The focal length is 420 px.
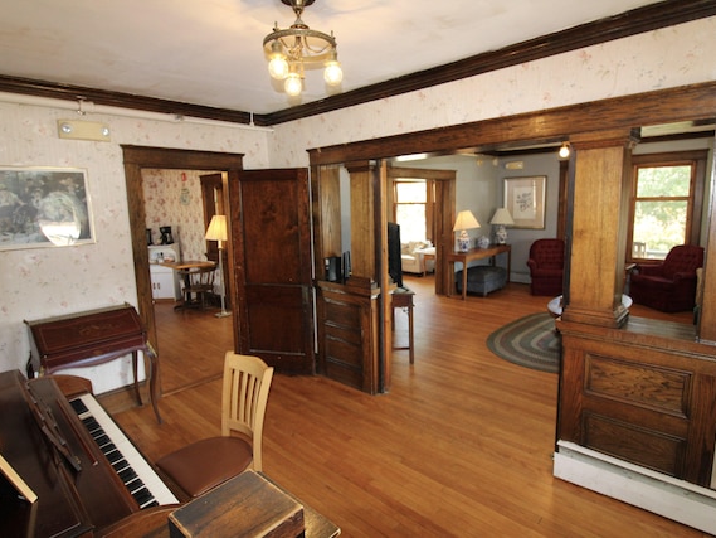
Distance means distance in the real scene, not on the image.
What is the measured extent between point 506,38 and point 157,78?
2.33 meters

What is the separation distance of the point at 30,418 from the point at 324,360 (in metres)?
2.58

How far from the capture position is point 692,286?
5.56m

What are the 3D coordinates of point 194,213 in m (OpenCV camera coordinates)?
(-2.82, -0.95, 7.26)

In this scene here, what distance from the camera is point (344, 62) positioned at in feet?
8.83

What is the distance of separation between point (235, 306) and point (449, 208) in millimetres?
4184

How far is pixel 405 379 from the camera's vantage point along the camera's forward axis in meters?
3.95

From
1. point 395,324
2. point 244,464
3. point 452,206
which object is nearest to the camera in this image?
point 244,464

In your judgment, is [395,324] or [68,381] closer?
[68,381]

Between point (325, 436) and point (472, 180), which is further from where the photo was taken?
point (472, 180)

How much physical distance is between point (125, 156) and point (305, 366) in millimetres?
2404

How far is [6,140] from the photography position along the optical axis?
115 inches

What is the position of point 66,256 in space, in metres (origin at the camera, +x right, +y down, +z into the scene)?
(-2.23, -0.10, 3.24)

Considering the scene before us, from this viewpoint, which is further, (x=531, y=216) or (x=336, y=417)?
(x=531, y=216)

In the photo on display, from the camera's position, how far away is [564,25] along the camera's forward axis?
2206 millimetres

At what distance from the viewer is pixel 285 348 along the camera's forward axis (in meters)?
4.12

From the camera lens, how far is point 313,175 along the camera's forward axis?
390 centimetres

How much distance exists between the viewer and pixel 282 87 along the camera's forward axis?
3208 millimetres

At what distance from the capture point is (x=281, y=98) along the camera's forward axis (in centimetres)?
361

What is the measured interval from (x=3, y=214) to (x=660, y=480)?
4390 millimetres

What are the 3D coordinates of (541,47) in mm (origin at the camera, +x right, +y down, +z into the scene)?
(1039, -1250, 2365)

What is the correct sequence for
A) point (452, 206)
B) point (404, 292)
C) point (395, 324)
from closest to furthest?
point (404, 292), point (395, 324), point (452, 206)

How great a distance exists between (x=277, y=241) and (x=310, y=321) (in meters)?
0.83
